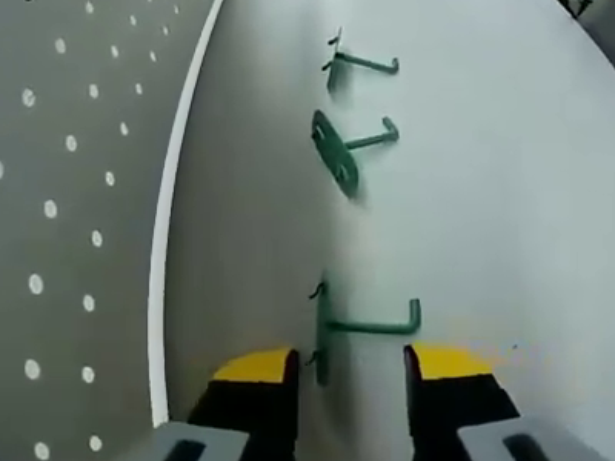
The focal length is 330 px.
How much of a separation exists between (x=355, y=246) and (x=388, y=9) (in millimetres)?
194

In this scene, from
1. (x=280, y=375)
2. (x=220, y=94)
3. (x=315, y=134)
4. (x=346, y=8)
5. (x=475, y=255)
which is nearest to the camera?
(x=280, y=375)

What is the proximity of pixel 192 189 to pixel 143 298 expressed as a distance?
6.4 cm

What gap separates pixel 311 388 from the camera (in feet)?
0.408

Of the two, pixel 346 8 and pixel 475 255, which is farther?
pixel 346 8

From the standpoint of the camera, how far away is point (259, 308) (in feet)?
0.457

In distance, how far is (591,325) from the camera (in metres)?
0.109

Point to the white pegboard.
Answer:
(22, 131)

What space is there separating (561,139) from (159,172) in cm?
23.3

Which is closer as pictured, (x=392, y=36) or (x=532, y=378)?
(x=532, y=378)

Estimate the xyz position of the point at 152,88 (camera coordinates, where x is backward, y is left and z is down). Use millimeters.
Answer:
(-149, 86, -73)

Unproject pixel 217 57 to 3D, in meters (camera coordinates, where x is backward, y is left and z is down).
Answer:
(-0.207, 0.069, -0.123)

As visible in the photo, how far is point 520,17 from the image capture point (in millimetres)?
192

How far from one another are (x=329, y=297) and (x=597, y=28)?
0.347 metres

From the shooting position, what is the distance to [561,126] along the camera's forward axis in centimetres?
14.9

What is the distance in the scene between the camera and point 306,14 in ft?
0.706

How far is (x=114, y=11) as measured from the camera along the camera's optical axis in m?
0.103

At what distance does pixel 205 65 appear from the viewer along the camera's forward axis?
0.677ft
